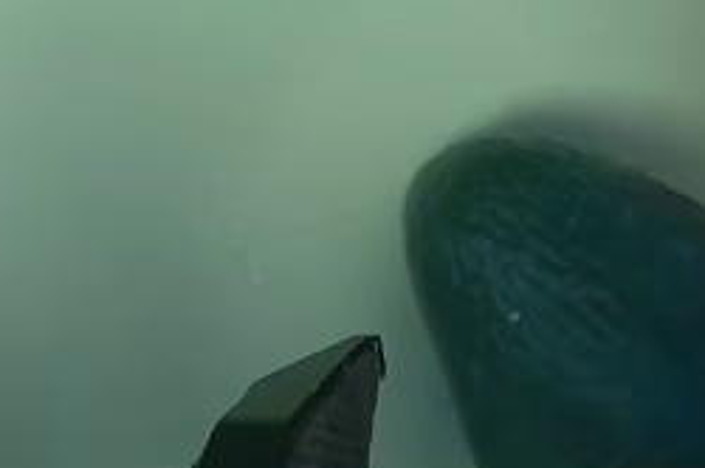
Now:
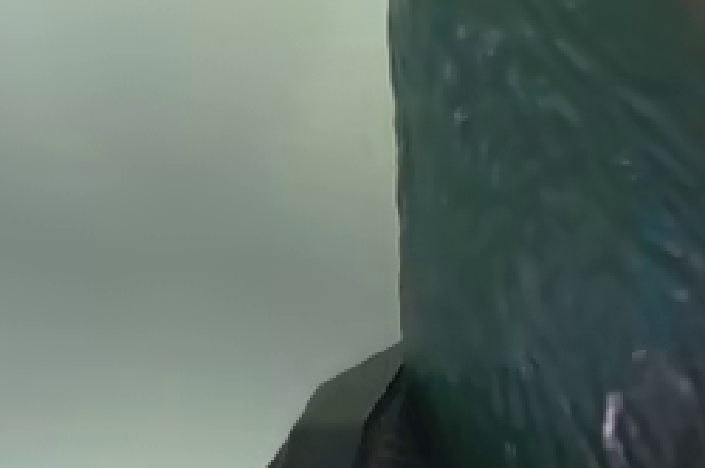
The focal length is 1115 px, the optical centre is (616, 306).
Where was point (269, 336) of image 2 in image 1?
out of view
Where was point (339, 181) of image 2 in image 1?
out of view
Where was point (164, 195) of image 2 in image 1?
out of view
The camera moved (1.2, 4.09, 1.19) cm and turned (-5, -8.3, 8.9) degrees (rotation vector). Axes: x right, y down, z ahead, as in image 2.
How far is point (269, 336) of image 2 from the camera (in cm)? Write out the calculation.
Same point in image 1: out of view, so can't triangulate
Estimated depth ≈ 17.2 cm
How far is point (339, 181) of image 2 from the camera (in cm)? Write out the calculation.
Same point in image 1: out of view, so can't triangulate
Estimated depth ≈ 17.2 cm
